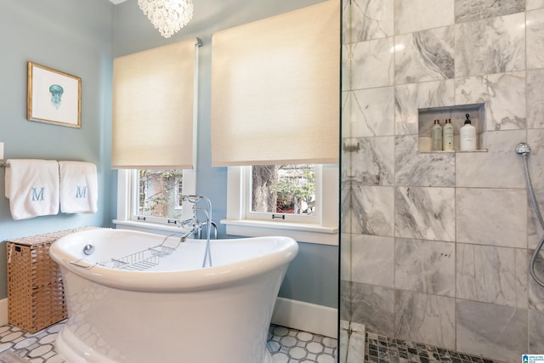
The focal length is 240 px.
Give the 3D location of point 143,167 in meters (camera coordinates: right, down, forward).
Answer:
(-1.10, -0.12, 2.08)

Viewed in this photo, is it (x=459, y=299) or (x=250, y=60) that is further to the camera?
(x=250, y=60)

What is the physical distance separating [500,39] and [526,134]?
1.78 feet

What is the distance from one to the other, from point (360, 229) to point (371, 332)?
669mm

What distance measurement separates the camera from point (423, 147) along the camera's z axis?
5.19 ft

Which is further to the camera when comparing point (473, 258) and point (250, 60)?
point (250, 60)

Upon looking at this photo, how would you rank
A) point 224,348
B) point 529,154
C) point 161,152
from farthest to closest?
point 161,152
point 529,154
point 224,348

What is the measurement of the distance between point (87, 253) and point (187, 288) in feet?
3.86

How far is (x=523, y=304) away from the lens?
1325mm

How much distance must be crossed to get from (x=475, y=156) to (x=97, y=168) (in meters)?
2.87

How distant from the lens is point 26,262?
5.33 feet

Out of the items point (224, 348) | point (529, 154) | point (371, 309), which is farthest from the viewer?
point (371, 309)

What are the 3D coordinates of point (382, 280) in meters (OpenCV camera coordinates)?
(0.72, 0.64, 1.59)

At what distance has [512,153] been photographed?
1.33m

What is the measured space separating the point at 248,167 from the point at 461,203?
1.39 m

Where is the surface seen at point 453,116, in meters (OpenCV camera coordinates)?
(1.13, -0.40, 1.52)

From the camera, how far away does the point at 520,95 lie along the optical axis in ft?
4.32

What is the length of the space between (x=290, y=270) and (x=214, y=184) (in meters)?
0.87

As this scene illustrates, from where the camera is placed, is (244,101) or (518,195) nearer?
(518,195)

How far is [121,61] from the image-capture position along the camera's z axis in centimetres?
218

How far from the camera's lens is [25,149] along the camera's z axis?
1825 millimetres

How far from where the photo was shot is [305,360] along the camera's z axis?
140cm

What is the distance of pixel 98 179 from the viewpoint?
87.0 inches
